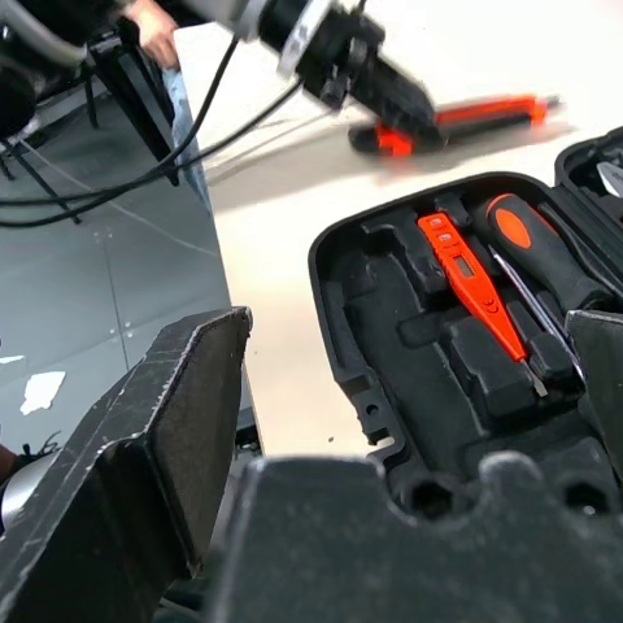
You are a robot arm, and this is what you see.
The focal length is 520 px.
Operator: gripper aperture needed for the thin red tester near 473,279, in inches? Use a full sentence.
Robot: Width-wise, the thin red tester near 473,279 comes in at 0.8 in.
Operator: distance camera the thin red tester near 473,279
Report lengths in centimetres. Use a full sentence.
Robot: The thin red tester near 473,279 appears at a camera distance of 25.4 cm.
